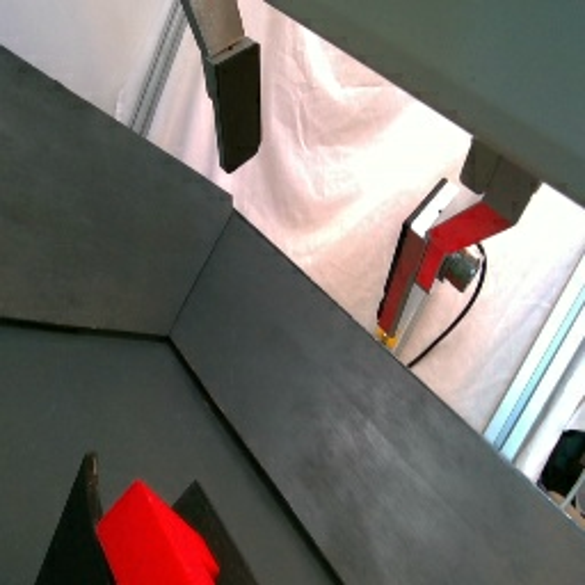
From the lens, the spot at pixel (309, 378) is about 17.6 inches away.
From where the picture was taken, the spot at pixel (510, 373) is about 18.9 inches away.
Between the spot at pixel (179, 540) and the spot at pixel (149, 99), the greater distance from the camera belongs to the spot at pixel (149, 99).
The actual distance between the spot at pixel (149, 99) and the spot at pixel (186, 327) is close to 24.5 inches.
